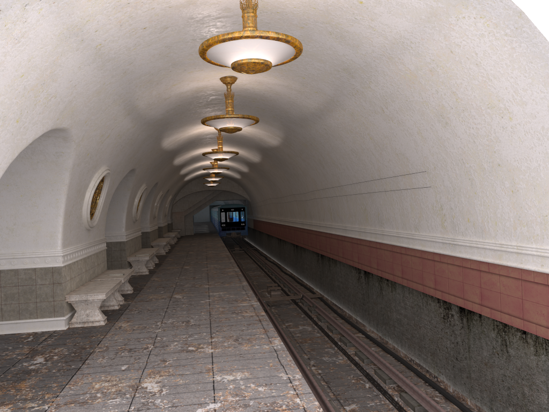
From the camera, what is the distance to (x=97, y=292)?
7.63 m

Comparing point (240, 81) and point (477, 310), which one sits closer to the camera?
point (477, 310)

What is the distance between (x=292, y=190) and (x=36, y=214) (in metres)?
10.5

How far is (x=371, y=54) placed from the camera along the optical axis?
5.82m

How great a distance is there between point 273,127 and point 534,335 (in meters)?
8.09

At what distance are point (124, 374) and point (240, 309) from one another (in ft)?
10.7

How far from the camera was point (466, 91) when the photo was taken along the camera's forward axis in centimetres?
506

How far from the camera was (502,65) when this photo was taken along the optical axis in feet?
14.4

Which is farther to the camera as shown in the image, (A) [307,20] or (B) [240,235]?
(B) [240,235]

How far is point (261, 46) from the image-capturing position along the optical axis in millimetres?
4290

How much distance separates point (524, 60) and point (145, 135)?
7760 mm

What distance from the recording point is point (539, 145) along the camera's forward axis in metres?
4.53

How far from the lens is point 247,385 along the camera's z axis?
470 centimetres

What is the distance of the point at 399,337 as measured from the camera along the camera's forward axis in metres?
8.83

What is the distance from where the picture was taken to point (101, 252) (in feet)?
33.1

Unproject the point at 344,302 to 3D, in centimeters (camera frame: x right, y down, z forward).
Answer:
(181, 250, 1227)

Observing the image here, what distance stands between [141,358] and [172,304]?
3228mm

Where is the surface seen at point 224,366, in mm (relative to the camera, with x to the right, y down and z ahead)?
(-553, 1786, 5305)

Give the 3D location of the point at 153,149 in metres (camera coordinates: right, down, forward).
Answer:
(-3.11, -1.44, 12.22)

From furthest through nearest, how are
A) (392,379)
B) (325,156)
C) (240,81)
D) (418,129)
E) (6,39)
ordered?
(325,156)
(240,81)
(392,379)
(418,129)
(6,39)

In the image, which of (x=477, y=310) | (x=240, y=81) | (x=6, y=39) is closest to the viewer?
(x=6, y=39)

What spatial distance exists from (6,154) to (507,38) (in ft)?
15.9

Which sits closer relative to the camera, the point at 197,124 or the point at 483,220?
the point at 483,220
